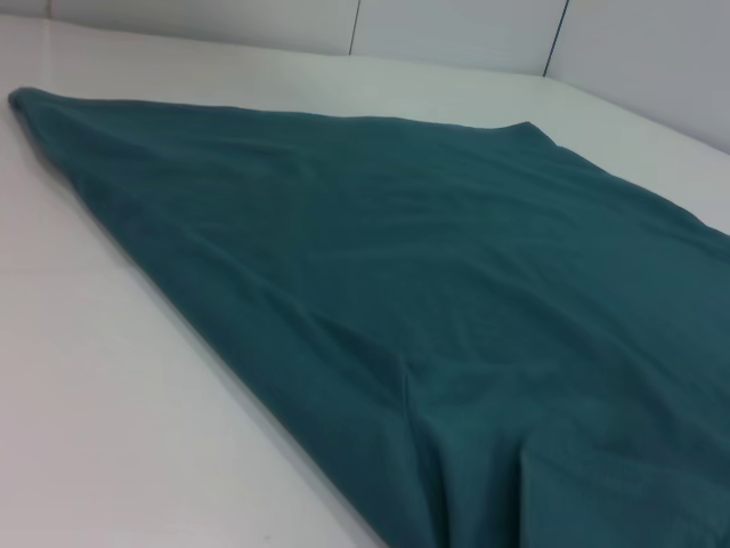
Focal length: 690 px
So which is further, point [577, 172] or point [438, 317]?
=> point [577, 172]
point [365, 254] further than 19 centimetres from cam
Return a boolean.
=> true
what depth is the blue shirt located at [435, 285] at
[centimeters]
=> 40.0 centimetres
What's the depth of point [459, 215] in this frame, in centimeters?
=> 50.9 centimetres
